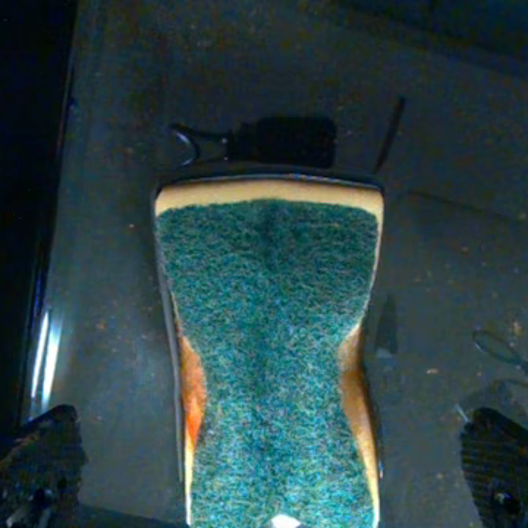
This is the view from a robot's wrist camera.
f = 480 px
Question: What's the approach-axis offset to the green-topped sponge from the fingertips? Answer in mm.
Answer: 25

Question: how far left right up down to get on the green-topped sponge
Answer in mm. Use signs: + is right and down.
Answer: (0, -31)

